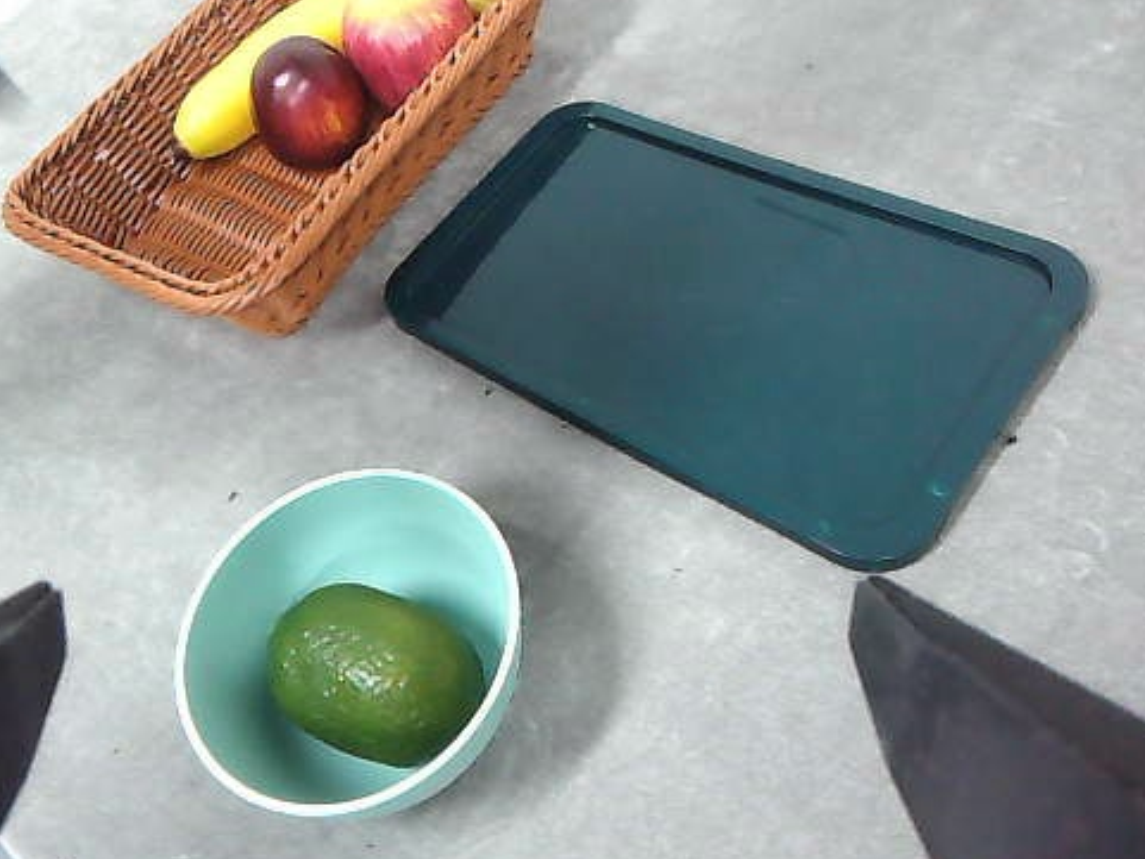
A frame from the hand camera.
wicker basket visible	true
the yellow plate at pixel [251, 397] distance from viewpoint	yellow plate not visible
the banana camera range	57.9 cm
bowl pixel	[222, 707]
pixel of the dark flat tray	[751, 322]
